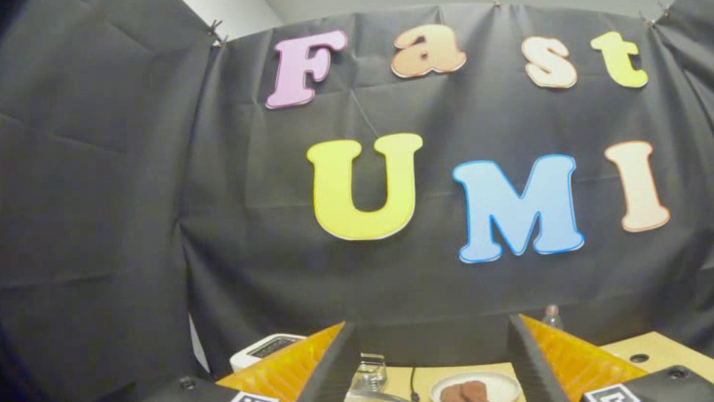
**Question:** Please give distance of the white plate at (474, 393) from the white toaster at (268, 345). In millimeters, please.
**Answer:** About 502 millimetres apart.

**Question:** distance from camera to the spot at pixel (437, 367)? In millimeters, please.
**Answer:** I'd say 768 millimetres.

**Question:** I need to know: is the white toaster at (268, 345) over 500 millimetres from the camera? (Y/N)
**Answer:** Y

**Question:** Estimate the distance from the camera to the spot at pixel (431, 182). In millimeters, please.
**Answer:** Close to 850 millimetres.

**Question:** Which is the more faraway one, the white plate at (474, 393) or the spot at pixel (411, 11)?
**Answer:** The spot at pixel (411, 11) is more distant.

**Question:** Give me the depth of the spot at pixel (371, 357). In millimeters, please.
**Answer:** The camera is 727 millimetres from the spot at pixel (371, 357).

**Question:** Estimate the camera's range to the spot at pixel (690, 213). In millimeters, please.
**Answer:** Maybe 558 millimetres.

